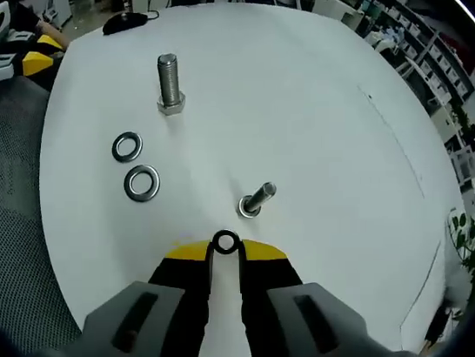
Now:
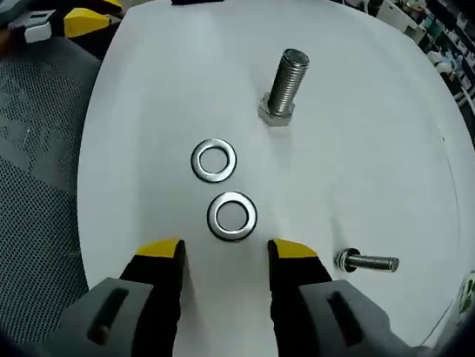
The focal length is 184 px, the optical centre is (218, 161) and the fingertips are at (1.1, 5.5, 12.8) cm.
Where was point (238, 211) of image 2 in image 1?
[146, 178]
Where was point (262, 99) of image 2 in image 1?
[160, 97]
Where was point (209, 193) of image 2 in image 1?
[125, 169]
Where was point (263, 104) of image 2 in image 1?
[159, 99]
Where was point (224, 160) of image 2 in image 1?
[134, 144]
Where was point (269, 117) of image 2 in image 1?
[164, 108]
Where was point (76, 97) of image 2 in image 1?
[32, 127]
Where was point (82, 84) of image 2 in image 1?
[36, 116]
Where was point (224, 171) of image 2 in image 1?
[135, 151]
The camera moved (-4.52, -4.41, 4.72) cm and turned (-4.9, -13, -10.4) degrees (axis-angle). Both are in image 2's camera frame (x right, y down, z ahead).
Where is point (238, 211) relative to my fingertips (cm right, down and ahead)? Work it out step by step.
In image 1: (146, 178)
Lens distortion: small
With the camera's turn undone = (146, 178) rotated by (4.9, 13, 10.4) degrees = (190, 153)
Shift in y = 153 - 211 = -58 px
Pixels from centre = 153 - 161 = -8 px
Depth = (focal length * move down - pixels from centre * move ahead) / shift = (184 * (-4.41) - (-8) * 4.72) / (-58) = (-811.44 - (-37.76)) / (-58) = -773.68 / (-58) = 13.3 cm
Right of the camera ≈ 1.5 cm
Down from the camera ≈ 3.8 cm
Offset = (right, down, depth) - fingertips = (1.5, 3.8, 13.3) - (1.1, 5.5, 12.8) = (0.4, -1.7, 0.5) cm
Between the fingers? maybe
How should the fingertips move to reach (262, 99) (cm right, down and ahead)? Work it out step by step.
In image 1: (160, 97)
Lens distortion: too large to triangulate
Depth by eye ≈ 15.2 cm
Right of the camera ≈ 3.9 cm
Down from the camera ≈ -5.4 cm
Offset = (right, down, depth) - fingertips = (3.9, -5.4, 15.2) - (1.1, 5.5, 12.8) = (2.8, -10.9, 2.4) cm
Between the fingers? no
